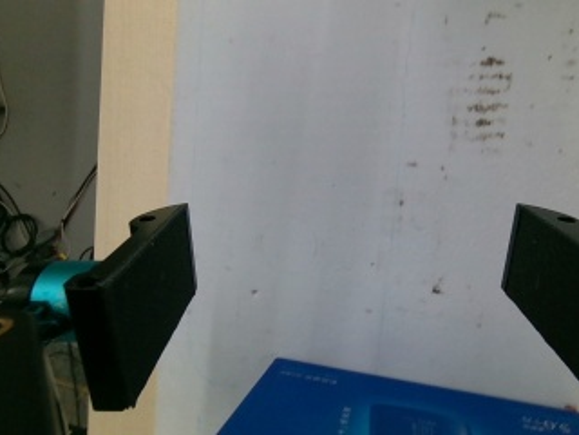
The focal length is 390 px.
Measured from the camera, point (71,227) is 1.31 m away.
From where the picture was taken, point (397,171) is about 0.31 m away.
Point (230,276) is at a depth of 0.36 m.
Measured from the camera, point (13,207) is 1.36 m away.
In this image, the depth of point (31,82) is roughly 1.31 m.
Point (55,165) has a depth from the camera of 1.31 m.
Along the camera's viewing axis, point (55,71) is 1.28 m out.
